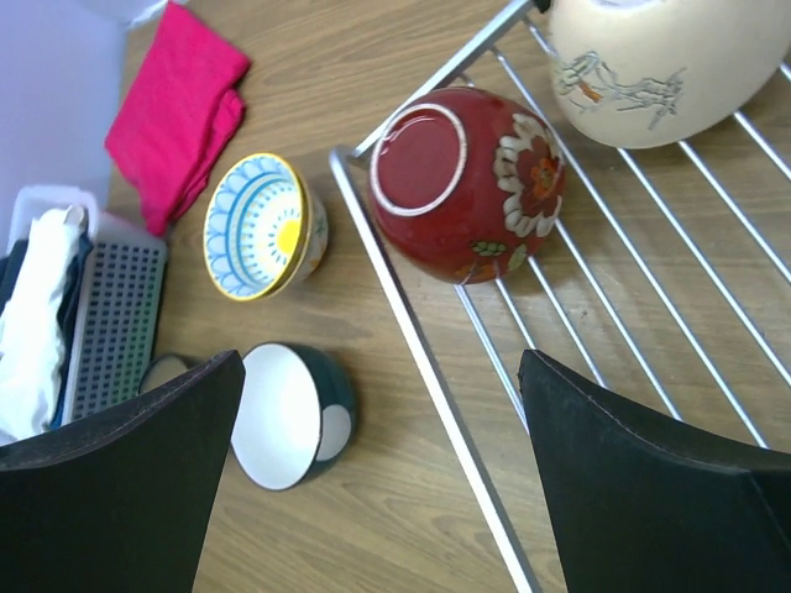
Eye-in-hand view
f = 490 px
Q: Gust hitting the cream bowl seen at (x=655, y=62) on its centre-facing side: would it move left or right in the photo?
A: right
Q: To get the cream bowl seen at (x=655, y=62) out of the picture by the longest sideways route, do I slide it right or left?
A: left
